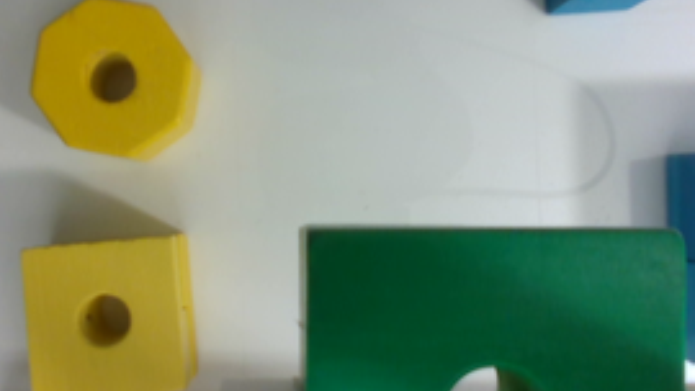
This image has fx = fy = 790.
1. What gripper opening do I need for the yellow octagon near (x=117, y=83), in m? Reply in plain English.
The real width of the yellow octagon near (x=117, y=83) is roughly 0.050 meters.
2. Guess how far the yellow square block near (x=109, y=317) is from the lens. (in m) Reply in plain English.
From the viewpoint of this photo, the yellow square block near (x=109, y=317) is 0.282 meters away.
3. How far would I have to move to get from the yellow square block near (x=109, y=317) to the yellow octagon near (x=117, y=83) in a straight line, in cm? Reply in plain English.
The vector from the yellow square block near (x=109, y=317) to the yellow octagon near (x=117, y=83) has a length of 8.3 centimeters.
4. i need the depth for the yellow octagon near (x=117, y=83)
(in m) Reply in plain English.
The distance between the lens and the yellow octagon near (x=117, y=83) is 0.279 meters.
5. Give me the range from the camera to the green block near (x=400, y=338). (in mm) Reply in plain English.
The range from the camera to the green block near (x=400, y=338) is 57 millimeters.
